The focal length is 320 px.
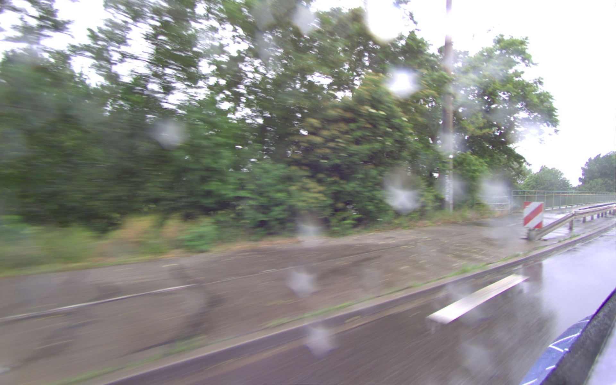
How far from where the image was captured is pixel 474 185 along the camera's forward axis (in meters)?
14.7

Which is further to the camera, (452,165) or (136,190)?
(452,165)

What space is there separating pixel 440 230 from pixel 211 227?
761cm

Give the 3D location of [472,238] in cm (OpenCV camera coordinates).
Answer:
(477, 137, 903)

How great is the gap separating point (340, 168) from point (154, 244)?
5619 mm

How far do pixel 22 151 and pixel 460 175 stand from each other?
1656 cm

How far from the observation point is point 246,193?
8160 millimetres

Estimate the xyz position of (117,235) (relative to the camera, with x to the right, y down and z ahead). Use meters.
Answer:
(-3.89, 0.93, 6.65)

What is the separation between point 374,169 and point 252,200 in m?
3.88

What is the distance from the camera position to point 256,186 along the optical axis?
7948 millimetres

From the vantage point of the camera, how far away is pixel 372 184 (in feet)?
38.3

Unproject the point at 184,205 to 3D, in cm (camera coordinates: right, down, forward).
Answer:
(-266, 35, 710)

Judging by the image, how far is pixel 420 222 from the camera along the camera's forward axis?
11.9 meters

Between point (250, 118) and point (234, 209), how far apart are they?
406 centimetres

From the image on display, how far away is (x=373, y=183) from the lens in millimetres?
10426

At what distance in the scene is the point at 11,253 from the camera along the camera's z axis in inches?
199

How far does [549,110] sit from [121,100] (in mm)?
17354

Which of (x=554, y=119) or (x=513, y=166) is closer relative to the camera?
(x=554, y=119)

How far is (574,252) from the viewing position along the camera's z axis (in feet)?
26.0

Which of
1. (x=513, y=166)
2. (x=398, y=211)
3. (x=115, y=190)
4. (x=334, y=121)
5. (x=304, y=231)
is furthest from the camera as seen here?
(x=513, y=166)

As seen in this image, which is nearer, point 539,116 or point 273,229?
point 273,229

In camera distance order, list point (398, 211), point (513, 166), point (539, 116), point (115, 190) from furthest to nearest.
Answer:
point (513, 166), point (539, 116), point (398, 211), point (115, 190)
